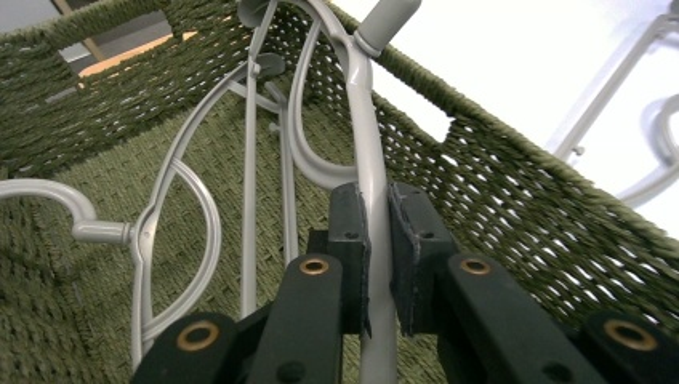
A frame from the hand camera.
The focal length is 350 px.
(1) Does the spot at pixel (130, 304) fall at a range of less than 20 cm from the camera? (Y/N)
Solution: N
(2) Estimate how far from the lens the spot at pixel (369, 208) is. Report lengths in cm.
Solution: 10.9 cm.
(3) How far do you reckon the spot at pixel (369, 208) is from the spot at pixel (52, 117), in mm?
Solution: Around 288 mm.
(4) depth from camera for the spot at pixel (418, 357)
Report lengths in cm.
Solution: Roughly 22.3 cm.
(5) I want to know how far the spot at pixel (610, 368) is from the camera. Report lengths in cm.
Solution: Maybe 5.2 cm.
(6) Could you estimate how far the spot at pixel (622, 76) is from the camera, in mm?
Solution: Close to 381 mm.
